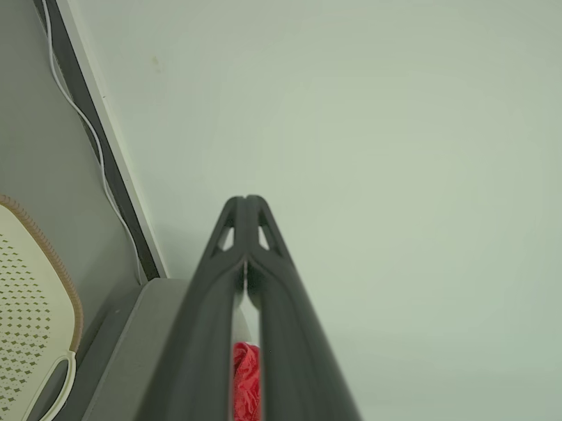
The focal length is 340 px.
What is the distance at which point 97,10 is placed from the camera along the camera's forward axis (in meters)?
0.498

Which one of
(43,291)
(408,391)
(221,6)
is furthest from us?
(408,391)

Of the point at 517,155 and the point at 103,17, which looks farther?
the point at 517,155

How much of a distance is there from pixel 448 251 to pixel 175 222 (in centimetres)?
60.1

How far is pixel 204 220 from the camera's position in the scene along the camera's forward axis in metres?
0.780

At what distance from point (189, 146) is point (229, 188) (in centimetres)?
12.4

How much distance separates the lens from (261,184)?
0.705 m

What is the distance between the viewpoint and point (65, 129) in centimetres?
56.9

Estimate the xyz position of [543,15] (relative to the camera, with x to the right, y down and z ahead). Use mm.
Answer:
(358, -266, 479)

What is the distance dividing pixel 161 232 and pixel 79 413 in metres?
0.408

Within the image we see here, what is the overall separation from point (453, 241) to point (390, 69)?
39.1 cm

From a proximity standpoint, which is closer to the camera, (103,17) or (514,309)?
(103,17)

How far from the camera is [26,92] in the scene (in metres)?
0.475

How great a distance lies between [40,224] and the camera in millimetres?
516

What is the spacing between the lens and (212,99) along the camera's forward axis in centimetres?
59.4

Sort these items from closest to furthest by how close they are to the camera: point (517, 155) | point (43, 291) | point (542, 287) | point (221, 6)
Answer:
point (43, 291)
point (221, 6)
point (517, 155)
point (542, 287)

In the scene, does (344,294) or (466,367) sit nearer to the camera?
(344,294)

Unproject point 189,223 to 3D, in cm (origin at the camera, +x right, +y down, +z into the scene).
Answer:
(-21.6, 3.1, 79.0)

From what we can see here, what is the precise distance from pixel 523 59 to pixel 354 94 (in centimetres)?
23.9

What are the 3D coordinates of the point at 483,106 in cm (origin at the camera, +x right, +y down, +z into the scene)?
(31.8, -16.5, 56.7)

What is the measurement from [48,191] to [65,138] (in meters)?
0.106

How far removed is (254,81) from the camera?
0.569m

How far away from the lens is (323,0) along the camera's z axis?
0.487 m
